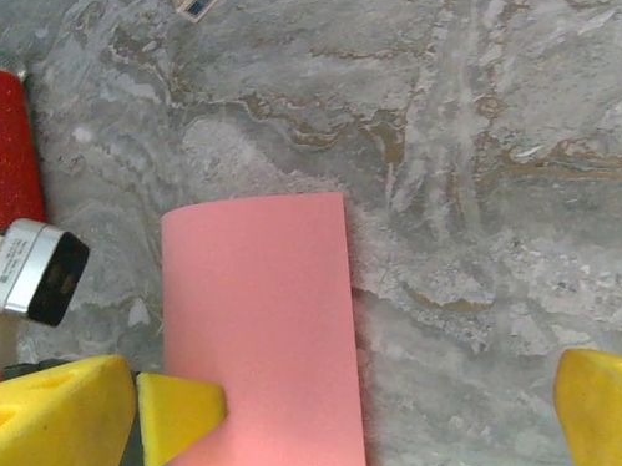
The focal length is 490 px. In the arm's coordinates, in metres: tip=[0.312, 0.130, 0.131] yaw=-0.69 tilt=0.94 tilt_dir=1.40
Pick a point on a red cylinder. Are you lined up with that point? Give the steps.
Red cylinder: pixel (11, 185)
Spot straight below the gripper: (516, 366)
Error right in the image ≈ -0.368 m
Error up in the image ≈ 0.143 m
Image right, in the arm's axes = (cos(yaw), sin(yaw)) = (cos(-0.69), sin(-0.69)) = (0.771, -0.637)
Image up, in the arm's axes = (-sin(yaw), cos(yaw)) = (0.637, 0.771)
Move = error right × image right + error up × image up = -0.368 × (0.771, -0.637) + 0.143 × (0.637, 0.771) = (-0.193, 0.345) m
New position = tip + move = (0.312, 0.130) + (-0.193, 0.345) = (0.119, 0.475) m
Distance to move = √((-0.193)² + 0.345²) = 0.395 m
Lined up (within 0.02 m)? 0.395 ≥ 0.02, so no
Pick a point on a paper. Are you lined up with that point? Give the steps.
Paper: pixel (258, 323)
Spot straight below the gripper: (516, 366)
Error right in the image ≈ -0.109 m
Error up in the image ≈ 0.022 m
Image right, in the arm's axes = (cos(yaw), sin(yaw)) = (cos(-0.69), sin(-0.69)) = (0.771, -0.637)
Image up, in the arm's axes = (-sin(yaw), cos(yaw)) = (0.637, 0.771)
Move = error right × image right + error up × image up = -0.109 × (0.771, -0.637) + 0.022 × (0.637, 0.771) = (-0.070, 0.086) m
New position = tip + move = (0.312, 0.130) + (-0.070, 0.086) = (0.242, 0.216) m
Distance to move = √((-0.070)² + 0.086²) = 0.111 m
Lined up (within 0.02 m)? 0.111 ≥ 0.02, so no
